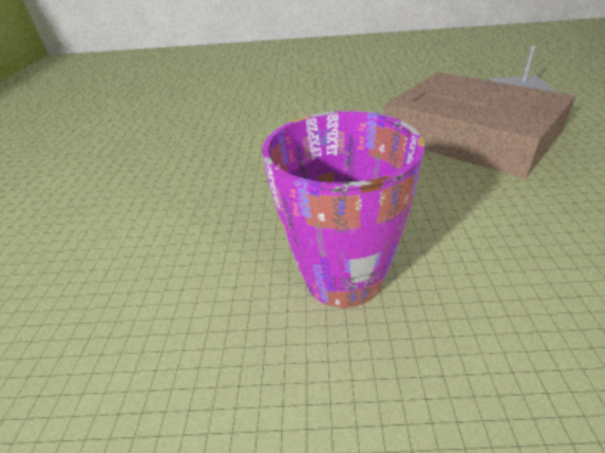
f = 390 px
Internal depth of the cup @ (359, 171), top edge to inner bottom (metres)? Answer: 0.10 metres
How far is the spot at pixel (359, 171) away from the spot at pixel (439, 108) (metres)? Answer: 0.20 metres
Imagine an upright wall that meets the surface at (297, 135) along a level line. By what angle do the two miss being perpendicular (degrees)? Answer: 87 degrees
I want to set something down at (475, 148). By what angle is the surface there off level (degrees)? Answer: 90 degrees
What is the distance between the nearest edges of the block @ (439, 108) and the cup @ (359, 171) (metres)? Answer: 0.17 metres
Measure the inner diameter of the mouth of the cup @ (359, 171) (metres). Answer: 0.08 metres
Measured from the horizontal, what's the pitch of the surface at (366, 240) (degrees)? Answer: 82 degrees
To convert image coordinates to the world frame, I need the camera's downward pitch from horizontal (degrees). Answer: 38 degrees
